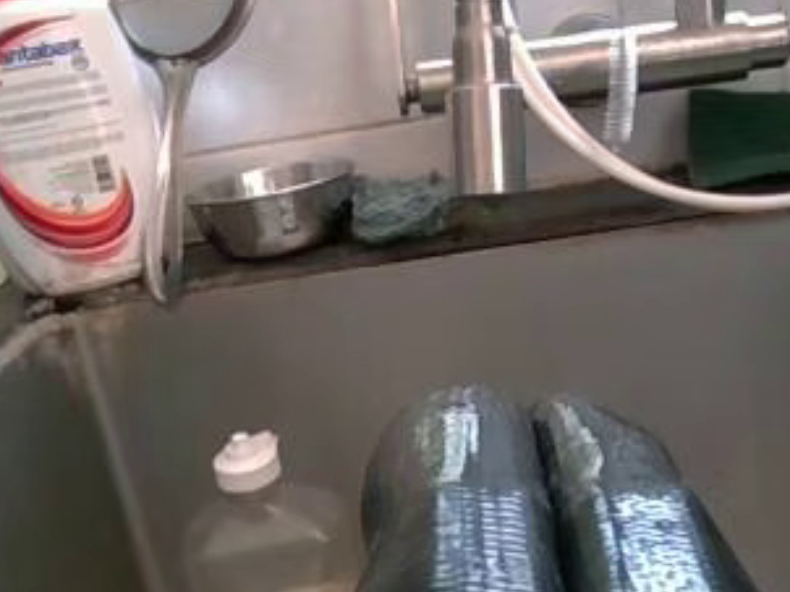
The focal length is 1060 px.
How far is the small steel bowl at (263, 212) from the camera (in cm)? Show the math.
Physical size ≈ 7.4 cm
Endpoints: (199, 226), (350, 195)
Size in pixels = √((350 - 199)² + (226 - 195)²) = 154 px
Depth = focal length × physical size / size in pixels = 1060 × 7.4 / 154 = 50.9 cm
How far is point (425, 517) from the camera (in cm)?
7.1
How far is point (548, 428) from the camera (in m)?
0.090
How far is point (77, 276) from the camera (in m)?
0.502
